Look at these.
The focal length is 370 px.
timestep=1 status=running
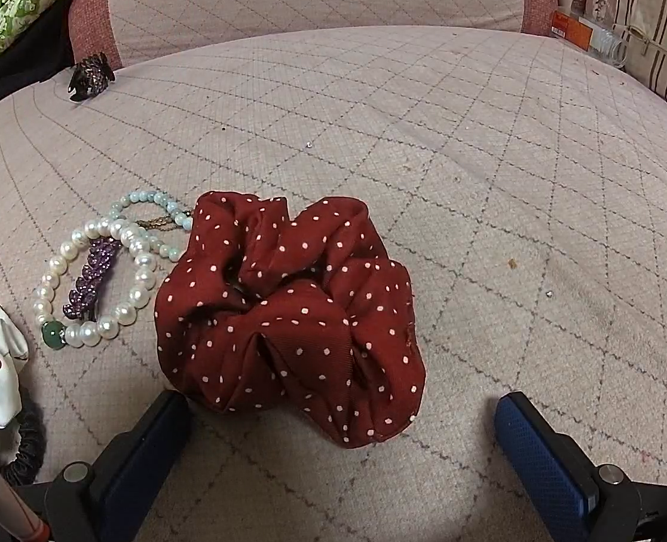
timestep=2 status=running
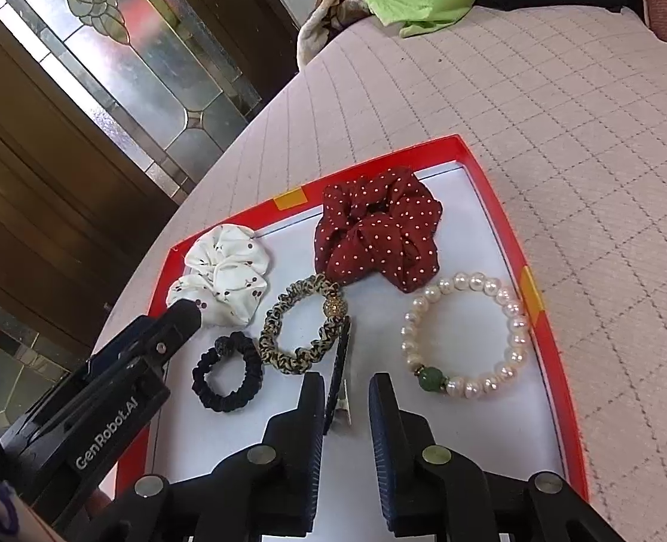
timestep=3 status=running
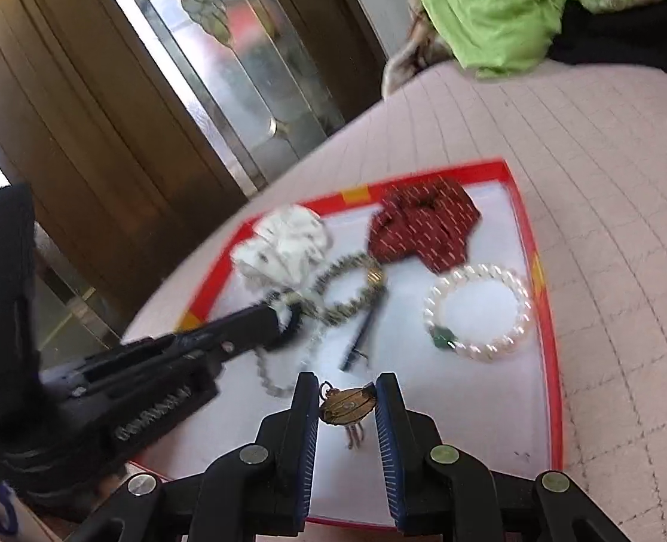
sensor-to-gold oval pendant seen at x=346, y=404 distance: 12.2 centimeters
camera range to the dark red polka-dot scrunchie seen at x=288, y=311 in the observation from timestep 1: 9.2 centimeters
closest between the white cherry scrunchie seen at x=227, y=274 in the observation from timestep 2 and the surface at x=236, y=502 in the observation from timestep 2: The surface at x=236, y=502 in the observation from timestep 2
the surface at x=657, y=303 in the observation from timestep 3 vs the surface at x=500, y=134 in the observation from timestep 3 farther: The surface at x=500, y=134 in the observation from timestep 3
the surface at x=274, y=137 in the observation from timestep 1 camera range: 21.2 centimeters
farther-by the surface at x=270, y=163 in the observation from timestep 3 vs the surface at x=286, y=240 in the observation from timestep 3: 60.7 centimeters
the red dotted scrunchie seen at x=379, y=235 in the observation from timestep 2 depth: 19.9 centimeters
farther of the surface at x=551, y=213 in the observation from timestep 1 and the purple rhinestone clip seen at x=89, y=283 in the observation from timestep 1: The surface at x=551, y=213 in the observation from timestep 1
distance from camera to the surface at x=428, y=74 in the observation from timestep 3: 59.7 centimeters
